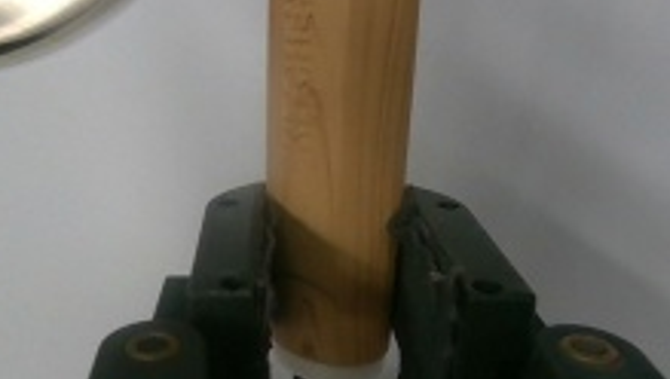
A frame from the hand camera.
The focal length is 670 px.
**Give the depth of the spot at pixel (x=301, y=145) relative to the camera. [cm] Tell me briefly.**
About 9.4 centimeters from the camera.

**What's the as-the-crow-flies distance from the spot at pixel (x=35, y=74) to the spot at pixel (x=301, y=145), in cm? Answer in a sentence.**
It's about 12.3 centimeters.

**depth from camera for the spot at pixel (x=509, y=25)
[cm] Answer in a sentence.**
Its depth is about 17.0 centimeters.

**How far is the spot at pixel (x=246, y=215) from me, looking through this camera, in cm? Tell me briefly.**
About 9.5 centimeters from the camera.

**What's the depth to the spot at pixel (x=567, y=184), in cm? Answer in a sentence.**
The depth is 16.0 centimeters.

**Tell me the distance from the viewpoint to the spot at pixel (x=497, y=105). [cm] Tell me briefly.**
Roughly 16.6 centimeters from the viewpoint.

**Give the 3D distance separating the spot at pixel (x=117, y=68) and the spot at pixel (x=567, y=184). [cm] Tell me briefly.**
Straight line: 12.0 centimeters.

